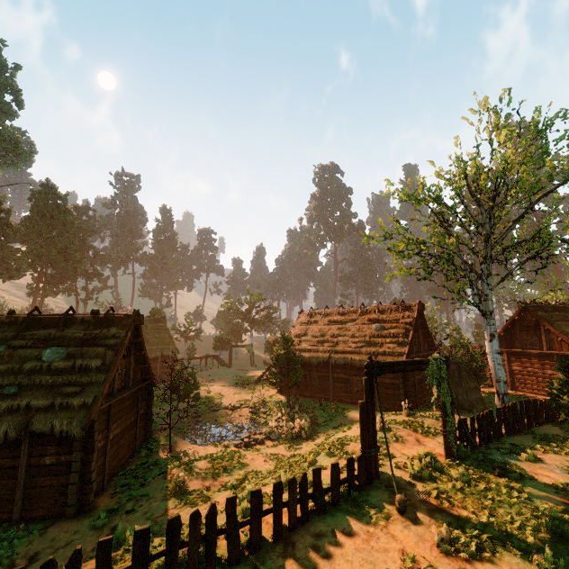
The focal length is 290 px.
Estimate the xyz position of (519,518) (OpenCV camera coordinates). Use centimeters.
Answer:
(580, 576, 713)

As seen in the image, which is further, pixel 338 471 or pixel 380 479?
pixel 380 479

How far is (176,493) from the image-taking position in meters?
11.5

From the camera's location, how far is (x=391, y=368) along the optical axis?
9.83 m

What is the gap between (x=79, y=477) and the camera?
35.9 ft

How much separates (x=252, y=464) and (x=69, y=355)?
1029cm

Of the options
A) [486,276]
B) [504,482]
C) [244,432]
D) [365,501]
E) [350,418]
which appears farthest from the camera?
[244,432]

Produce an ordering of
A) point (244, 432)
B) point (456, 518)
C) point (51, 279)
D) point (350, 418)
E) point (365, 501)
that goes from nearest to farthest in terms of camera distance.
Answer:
point (456, 518), point (365, 501), point (350, 418), point (244, 432), point (51, 279)

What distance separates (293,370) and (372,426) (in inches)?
635

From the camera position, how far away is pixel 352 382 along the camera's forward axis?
22.8 m

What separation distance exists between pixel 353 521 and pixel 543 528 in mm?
4272

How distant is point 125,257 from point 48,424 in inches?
2547

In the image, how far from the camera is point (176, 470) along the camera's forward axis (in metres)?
13.6

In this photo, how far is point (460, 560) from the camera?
5.89m

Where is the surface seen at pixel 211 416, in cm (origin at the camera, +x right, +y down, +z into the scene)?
(-602, 1087, 2377)

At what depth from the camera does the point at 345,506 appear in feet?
26.0

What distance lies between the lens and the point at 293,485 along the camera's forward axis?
7.51 meters

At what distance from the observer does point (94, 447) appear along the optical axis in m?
11.5

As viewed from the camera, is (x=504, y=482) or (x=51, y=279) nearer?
(x=504, y=482)

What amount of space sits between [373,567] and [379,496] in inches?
103

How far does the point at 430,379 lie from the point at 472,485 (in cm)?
316

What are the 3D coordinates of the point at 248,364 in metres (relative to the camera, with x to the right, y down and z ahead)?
(-6.27, 14.17, 51.18)

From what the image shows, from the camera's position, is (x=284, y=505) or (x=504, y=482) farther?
(x=504, y=482)
